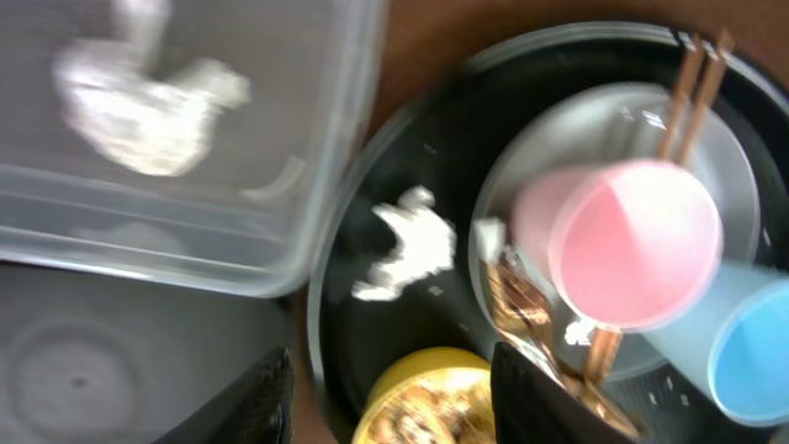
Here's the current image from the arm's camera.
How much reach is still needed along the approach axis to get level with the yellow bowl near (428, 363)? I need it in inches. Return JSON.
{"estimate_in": 4.8}

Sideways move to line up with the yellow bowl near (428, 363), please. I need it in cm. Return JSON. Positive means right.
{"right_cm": 2.2}

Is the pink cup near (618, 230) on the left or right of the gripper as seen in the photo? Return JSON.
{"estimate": "right"}

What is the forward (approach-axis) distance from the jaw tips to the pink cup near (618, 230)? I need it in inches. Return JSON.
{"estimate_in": 3.4}

